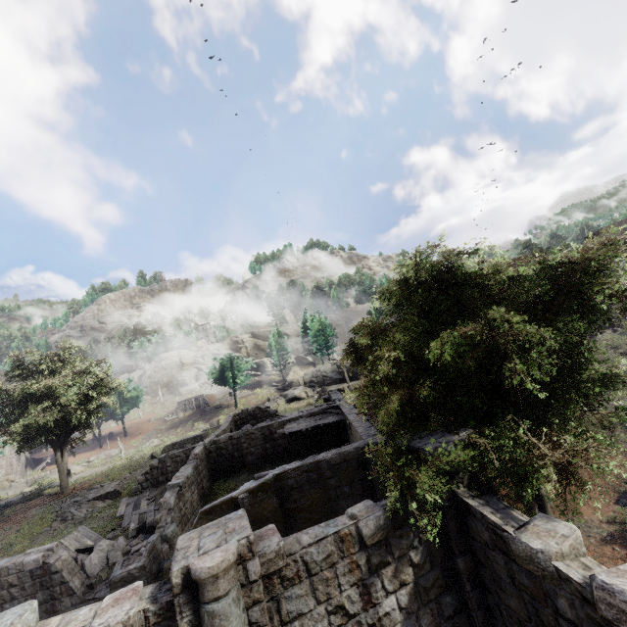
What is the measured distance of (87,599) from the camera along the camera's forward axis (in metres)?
10.8

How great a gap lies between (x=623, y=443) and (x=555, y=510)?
5.82 m

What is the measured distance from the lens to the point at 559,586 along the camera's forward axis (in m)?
4.50

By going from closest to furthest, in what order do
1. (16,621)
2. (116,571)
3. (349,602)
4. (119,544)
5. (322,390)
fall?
(16,621)
(349,602)
(116,571)
(119,544)
(322,390)

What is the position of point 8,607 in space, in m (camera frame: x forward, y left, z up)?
(10.67, 10.39, -10.02)

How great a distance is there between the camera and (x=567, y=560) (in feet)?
15.3

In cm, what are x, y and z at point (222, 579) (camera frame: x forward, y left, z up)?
(477, 138, -405)

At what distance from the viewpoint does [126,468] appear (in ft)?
83.5

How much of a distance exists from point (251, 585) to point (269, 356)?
56740 mm

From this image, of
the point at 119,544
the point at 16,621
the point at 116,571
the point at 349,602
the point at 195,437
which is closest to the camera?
the point at 16,621

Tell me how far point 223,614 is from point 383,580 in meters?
3.00

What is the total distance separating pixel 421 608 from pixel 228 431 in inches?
900

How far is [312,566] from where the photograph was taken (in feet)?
18.5

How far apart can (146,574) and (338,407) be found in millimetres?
13305

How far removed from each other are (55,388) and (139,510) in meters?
11.2

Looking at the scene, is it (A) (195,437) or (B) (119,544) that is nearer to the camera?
(B) (119,544)

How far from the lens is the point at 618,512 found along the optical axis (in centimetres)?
1057

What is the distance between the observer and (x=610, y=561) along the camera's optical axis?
9.07 m

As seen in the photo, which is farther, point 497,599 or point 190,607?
point 497,599

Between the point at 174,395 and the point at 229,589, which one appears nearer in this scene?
the point at 229,589

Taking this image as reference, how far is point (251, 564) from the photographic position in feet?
16.8

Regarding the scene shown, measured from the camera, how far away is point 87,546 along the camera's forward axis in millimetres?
14742

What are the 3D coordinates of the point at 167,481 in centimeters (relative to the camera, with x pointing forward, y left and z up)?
(2036, 951, -1091)
